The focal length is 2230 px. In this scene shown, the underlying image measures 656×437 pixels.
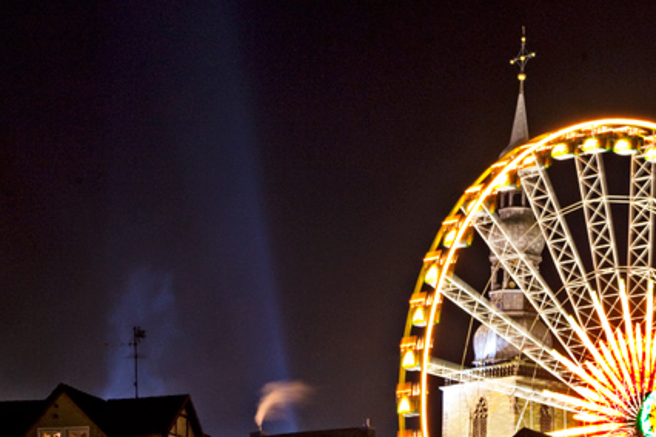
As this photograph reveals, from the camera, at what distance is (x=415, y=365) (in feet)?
232

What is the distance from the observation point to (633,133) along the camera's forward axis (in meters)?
65.4

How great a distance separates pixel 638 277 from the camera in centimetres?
6651

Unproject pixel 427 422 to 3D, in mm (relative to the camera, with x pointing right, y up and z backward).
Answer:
(3136, -6437, -70288)

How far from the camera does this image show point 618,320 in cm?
6557

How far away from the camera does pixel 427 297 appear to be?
70075mm

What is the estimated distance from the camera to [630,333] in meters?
64.8

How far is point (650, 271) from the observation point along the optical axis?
65.6 meters

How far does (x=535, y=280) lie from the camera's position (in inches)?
2705

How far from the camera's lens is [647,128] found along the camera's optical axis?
214 ft
